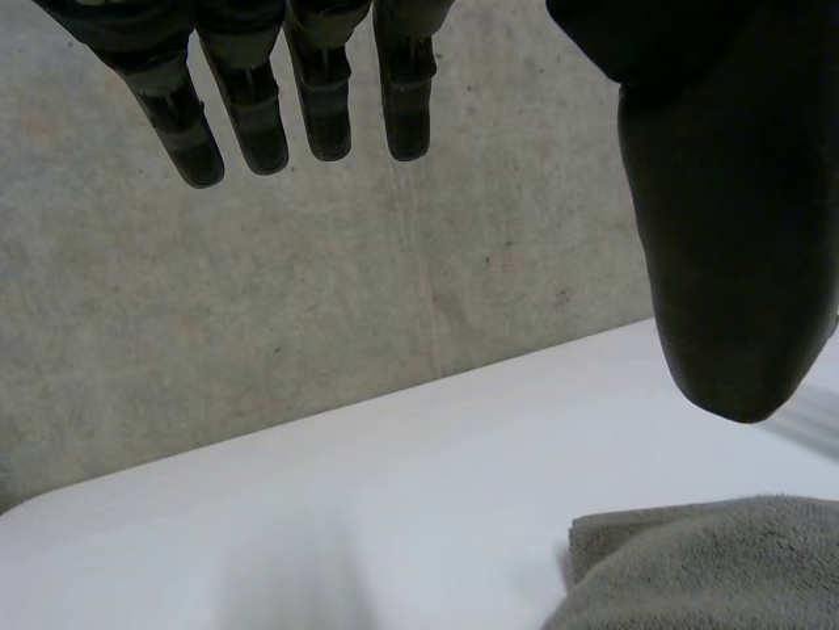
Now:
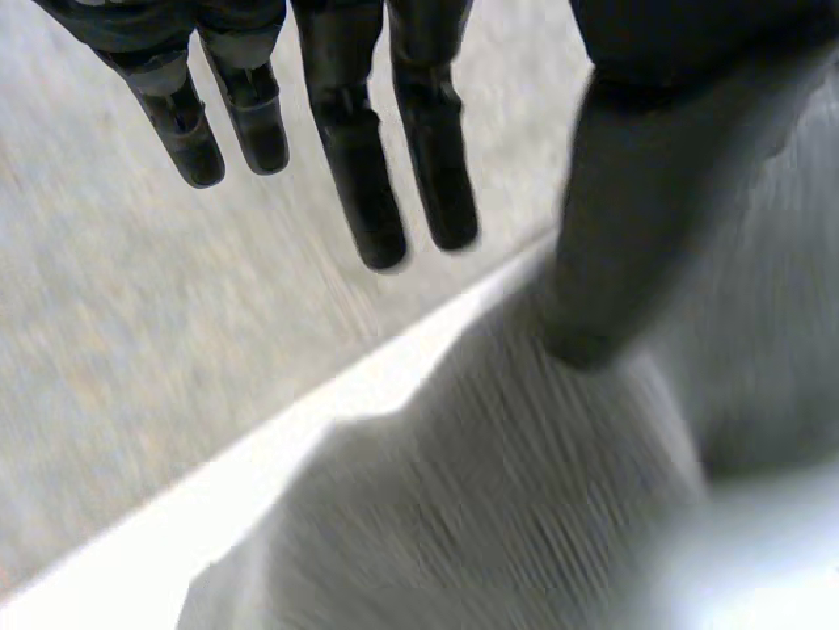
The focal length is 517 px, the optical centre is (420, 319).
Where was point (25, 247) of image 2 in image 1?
[175, 196]
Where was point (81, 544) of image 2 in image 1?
[140, 461]
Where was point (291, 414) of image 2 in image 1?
[348, 412]
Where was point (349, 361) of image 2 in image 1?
[413, 379]
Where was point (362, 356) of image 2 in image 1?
[426, 378]
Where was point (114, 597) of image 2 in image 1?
[168, 541]
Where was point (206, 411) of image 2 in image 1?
[276, 383]
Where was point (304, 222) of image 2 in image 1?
[417, 242]
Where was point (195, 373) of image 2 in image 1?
[278, 348]
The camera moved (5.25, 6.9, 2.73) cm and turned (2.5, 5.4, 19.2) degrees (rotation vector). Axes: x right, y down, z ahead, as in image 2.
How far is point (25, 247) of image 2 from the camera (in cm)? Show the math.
In image 1: (175, 196)
Lens distortion: small
Corrected for the turn = (175, 196) rotated by (-2.5, -5.4, -19.2) degrees = (90, 313)
Parallax in y = 313 - 247 = 66 px
Pixels from centre = 313 - 319 = -6 px
Depth = (focal length * move down - pixels from centre * move ahead) / parallax = (517 * 6.9 - (-6) * 2.73) / 66 = (3567.3 - (-16.38)) / 66 = 3583.68 / 66 = 54.3 cm
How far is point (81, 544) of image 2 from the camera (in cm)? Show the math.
In image 1: (140, 461)
Lens distortion: small
Corrected for the turn = (140, 461) rotated by (-2.5, -5.4, -19.2) degrees = (141, 593)
Parallax in x = 141 - 81 = 60 px
Pixels from centre = 141 - 420 = -279 px
Depth = (focal length * move right - pixels from centre * move ahead) / parallax = (517 * 5.25 - (-279) * 2.73) / 60 = (2714.25 - (-761.67)) / 60 = 3475.92 / 60 = 57.9 cm
